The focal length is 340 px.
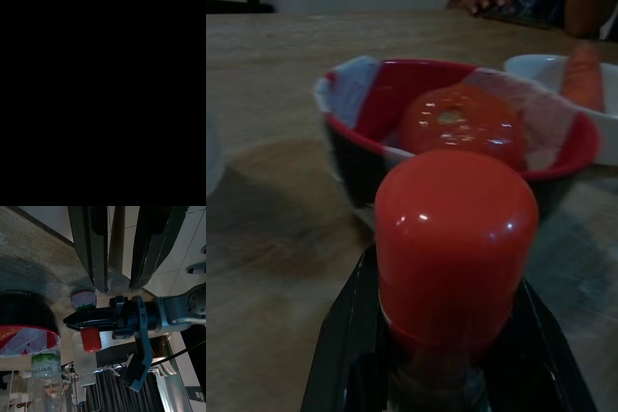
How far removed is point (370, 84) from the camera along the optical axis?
0.655 feet

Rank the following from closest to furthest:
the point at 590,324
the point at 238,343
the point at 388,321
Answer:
the point at 388,321 → the point at 238,343 → the point at 590,324

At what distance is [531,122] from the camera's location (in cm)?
19.3

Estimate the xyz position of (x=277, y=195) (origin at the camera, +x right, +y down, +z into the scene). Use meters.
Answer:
(-0.079, -0.006, 0.202)

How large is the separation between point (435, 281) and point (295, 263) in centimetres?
12.5

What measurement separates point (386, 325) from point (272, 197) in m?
0.16

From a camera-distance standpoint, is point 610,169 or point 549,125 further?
point 610,169

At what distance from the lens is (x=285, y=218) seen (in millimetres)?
188

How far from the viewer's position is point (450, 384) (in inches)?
2.81

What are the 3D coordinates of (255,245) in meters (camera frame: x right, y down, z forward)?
(-0.078, 0.020, 0.170)

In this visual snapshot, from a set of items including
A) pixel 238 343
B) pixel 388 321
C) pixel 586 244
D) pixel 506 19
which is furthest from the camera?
pixel 506 19

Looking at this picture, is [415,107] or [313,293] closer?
[313,293]

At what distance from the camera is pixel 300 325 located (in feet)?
0.46

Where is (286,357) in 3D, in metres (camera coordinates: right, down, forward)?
(-0.047, 0.057, 0.129)

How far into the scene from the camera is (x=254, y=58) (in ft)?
1.27

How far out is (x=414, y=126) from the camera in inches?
7.14

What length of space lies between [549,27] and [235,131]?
871mm

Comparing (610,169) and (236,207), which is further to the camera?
(610,169)

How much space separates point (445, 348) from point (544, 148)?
149 mm

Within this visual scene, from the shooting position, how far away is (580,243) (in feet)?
0.67

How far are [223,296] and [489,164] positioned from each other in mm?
132

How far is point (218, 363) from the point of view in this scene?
12.3cm

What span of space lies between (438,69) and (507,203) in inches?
6.93
